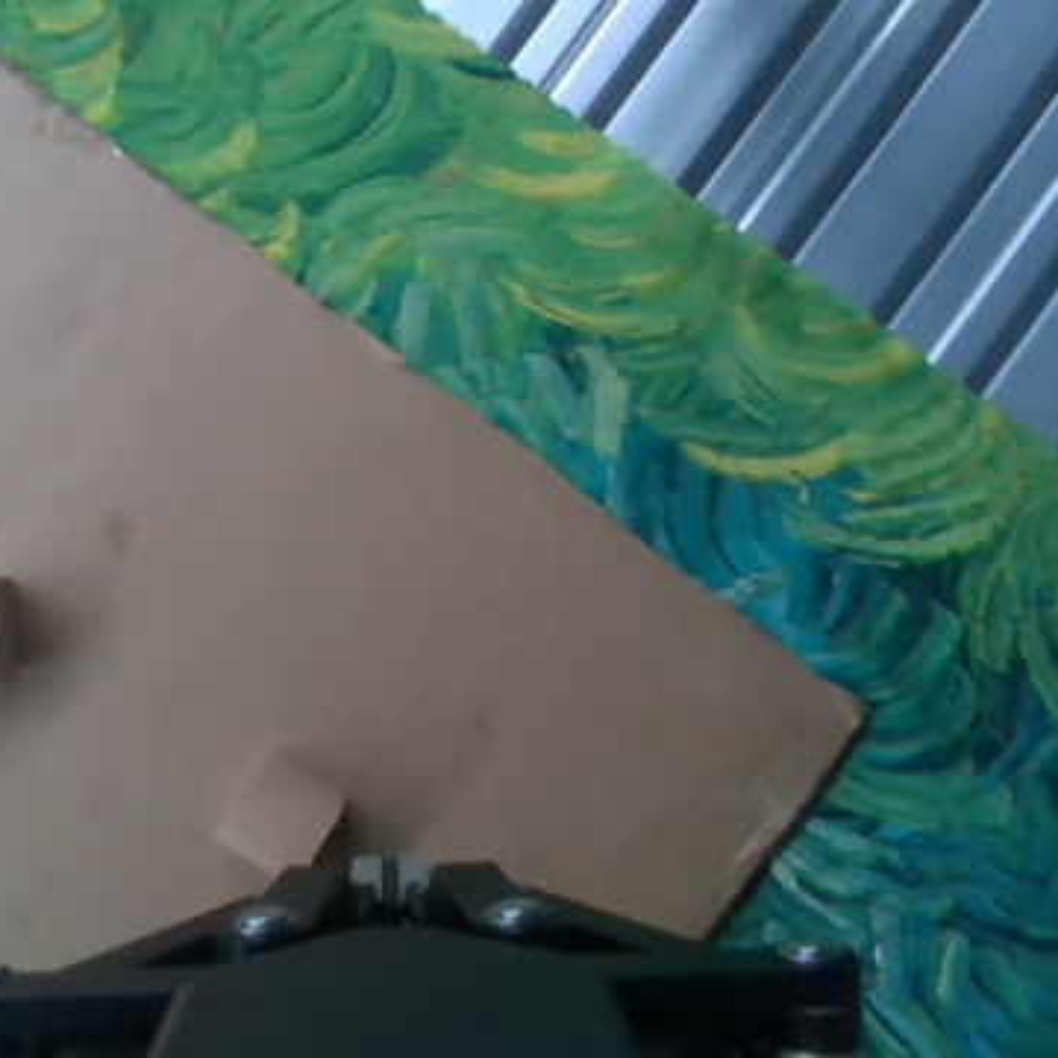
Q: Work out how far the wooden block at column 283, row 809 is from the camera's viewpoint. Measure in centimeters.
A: 41.2 centimeters.
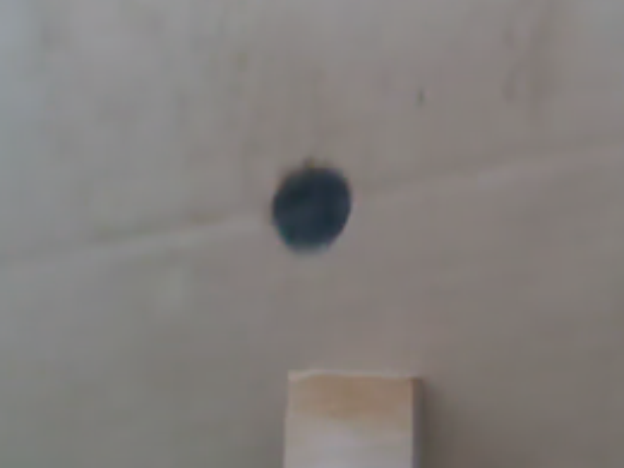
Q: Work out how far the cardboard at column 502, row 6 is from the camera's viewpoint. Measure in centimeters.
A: 29.3 centimeters.
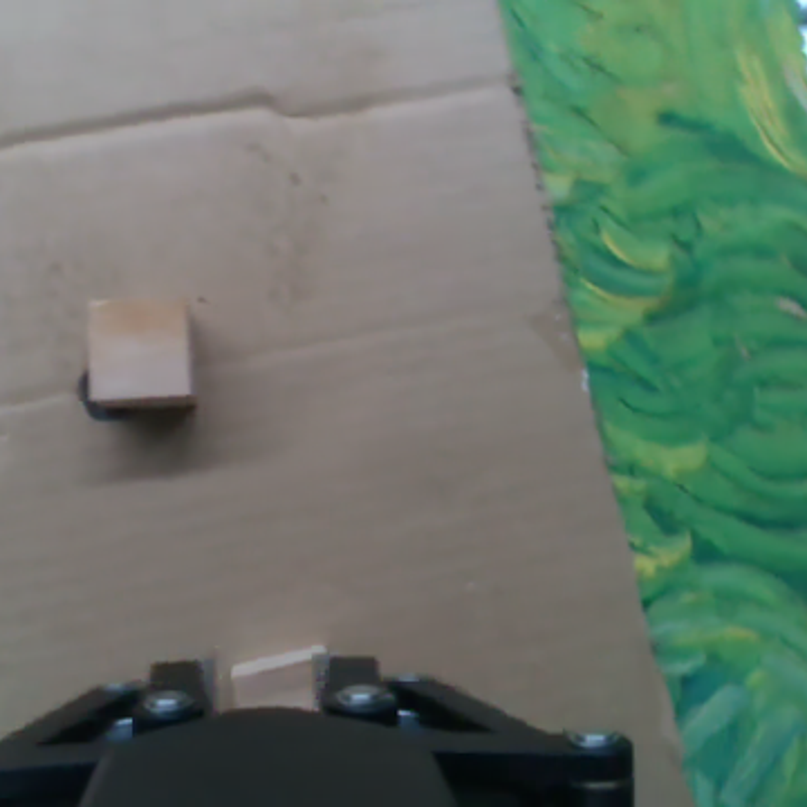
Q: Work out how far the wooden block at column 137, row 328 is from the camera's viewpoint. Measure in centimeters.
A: 30.5 centimeters.
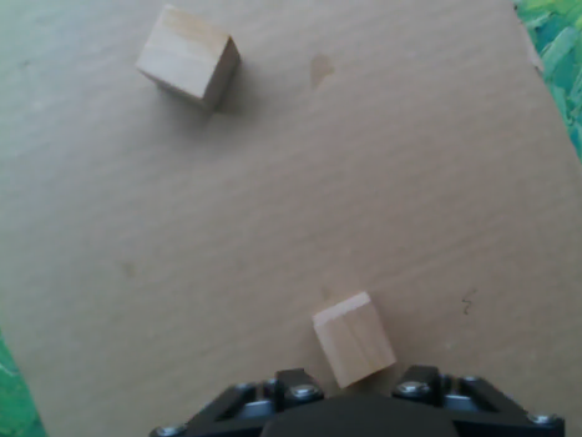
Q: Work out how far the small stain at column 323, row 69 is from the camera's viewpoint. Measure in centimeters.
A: 27.6 centimeters.
